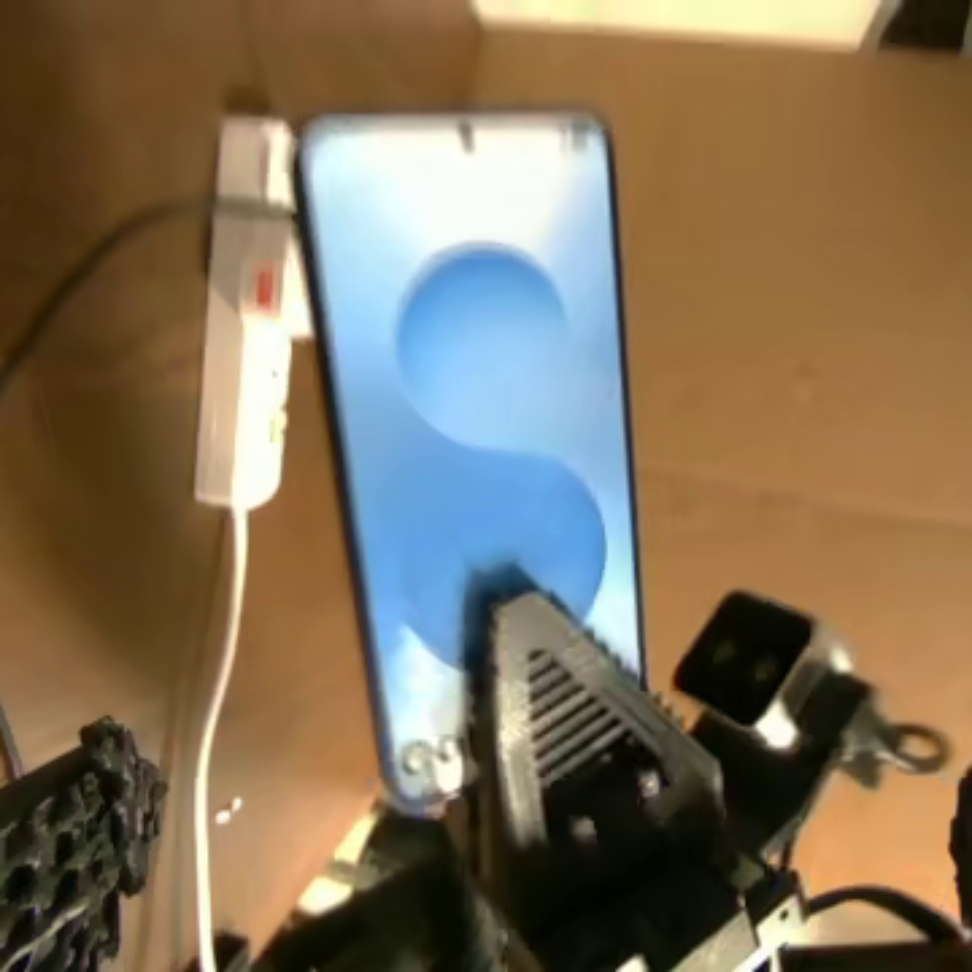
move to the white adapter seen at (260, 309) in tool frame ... 5.9 inches to the left, then 1.7 inches down, then 14.4 inches forward.
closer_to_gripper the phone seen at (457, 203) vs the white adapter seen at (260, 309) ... The phone.
